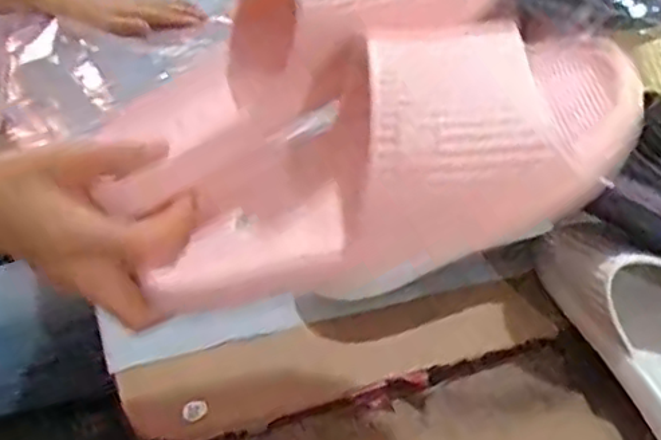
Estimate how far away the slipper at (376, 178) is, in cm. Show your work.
Opposite edges: (143, 277), (628, 156)
Physical size parallel to the image plane ≈ 23.9 cm
Size in pixels = √((628 − 143)² + (277 − 156)²) = 500 px
Focal length ≈ 790 px
Depth = focal length × physical size ÷ size in pixels = 790 × 23.9 ÷ 500 = 37.8 cm
